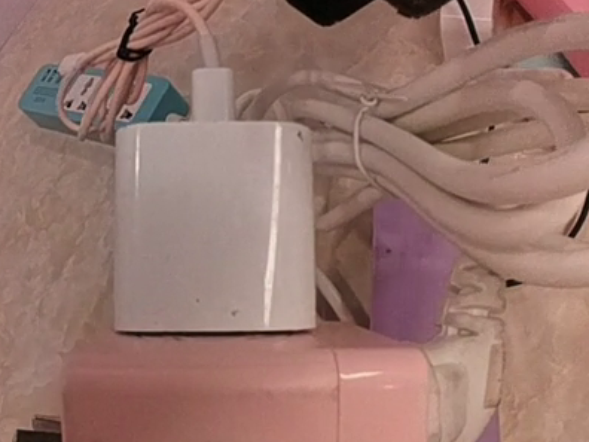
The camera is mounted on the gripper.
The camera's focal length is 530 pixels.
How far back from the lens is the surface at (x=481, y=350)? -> 0.108m
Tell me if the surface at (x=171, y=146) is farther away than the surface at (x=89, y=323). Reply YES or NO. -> NO
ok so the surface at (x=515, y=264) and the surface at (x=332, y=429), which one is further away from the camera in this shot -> the surface at (x=515, y=264)
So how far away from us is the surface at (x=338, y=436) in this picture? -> 0.076m
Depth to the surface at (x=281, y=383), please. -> 0.077m
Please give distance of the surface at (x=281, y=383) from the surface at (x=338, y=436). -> 0.012m
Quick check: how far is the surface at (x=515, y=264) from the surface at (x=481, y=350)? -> 0.021m
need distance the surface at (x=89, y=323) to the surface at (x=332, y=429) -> 0.284m
